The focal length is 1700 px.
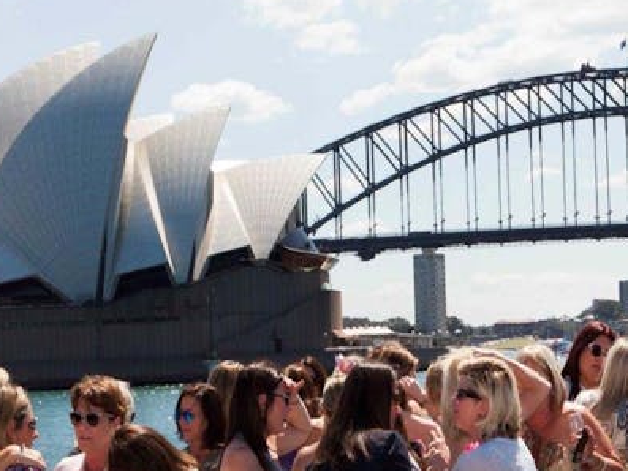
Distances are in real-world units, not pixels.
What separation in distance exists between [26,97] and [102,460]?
5302 centimetres

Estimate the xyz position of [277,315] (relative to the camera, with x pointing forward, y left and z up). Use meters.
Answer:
(65.50, 1.40, -3.08)

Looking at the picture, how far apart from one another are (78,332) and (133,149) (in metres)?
8.08

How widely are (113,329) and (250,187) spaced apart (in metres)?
7.50

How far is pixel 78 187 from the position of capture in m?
56.5

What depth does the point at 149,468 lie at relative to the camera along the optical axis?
4798 mm

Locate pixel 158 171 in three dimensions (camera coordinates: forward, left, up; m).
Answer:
(58.69, 5.32, 2.20)

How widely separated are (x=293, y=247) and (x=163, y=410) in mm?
25670

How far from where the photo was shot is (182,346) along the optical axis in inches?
2519

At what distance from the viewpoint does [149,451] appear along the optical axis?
4792 millimetres

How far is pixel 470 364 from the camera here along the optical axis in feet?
15.2

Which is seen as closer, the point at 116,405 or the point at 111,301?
the point at 116,405

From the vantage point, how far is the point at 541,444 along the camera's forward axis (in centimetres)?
532

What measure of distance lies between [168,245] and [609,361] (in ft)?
182

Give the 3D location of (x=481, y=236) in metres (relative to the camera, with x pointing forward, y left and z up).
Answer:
(71.18, -7.06, -0.03)

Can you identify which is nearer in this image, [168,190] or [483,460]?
[483,460]

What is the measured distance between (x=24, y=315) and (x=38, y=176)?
24.1 ft

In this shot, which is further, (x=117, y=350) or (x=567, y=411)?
(x=117, y=350)

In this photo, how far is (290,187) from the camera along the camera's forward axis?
64.9 meters

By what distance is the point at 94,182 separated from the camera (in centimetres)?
5613

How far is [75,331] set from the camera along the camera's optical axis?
62399 mm
